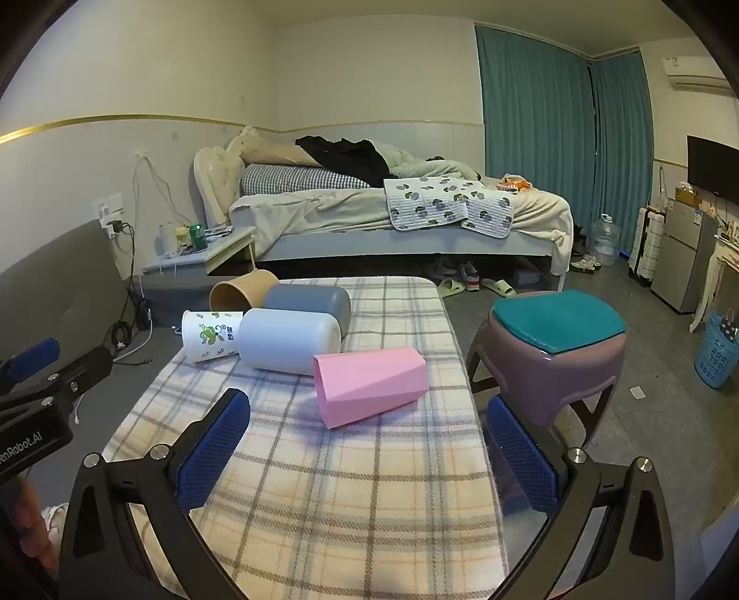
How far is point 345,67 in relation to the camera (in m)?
2.065

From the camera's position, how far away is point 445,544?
5.55 inches

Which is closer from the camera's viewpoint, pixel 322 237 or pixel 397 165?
pixel 322 237

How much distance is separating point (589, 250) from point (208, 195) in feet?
10.113

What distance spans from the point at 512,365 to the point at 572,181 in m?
3.303

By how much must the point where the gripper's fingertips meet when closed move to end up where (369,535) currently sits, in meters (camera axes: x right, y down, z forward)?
(-0.001, 0.121, 0.024)

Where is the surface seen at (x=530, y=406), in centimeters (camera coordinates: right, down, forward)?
(27.4, 16.3, 40.8)

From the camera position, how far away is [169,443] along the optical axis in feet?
0.701

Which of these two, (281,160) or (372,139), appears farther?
(372,139)

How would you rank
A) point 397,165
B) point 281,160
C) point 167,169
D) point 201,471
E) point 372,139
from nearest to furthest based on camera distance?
point 201,471 → point 167,169 → point 281,160 → point 397,165 → point 372,139

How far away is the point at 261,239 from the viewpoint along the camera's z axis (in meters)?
1.431

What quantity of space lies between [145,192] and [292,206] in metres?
0.778

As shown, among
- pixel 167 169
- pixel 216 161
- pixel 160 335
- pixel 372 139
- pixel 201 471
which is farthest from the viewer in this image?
pixel 372 139

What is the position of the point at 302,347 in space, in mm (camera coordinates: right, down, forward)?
(-65, 37, 275)

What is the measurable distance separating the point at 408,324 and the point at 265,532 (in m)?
0.314

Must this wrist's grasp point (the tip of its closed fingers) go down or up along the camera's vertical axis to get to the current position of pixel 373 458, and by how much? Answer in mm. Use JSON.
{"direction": "down", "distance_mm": 87}

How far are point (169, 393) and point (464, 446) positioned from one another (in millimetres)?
335

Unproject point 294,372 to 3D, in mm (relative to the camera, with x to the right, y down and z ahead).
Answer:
(-80, 66, 293)

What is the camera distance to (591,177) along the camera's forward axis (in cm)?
234.6

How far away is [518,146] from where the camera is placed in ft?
7.726

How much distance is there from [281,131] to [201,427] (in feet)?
10.160

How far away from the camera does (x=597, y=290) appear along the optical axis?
1.539 meters

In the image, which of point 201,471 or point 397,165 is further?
point 397,165

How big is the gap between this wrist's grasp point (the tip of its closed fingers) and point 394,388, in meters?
0.113

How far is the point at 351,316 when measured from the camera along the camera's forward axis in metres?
0.425

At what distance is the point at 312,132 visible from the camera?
7.909 ft

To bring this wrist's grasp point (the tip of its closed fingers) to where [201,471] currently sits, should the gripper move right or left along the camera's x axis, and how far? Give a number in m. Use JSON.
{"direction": "left", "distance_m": 0.051}
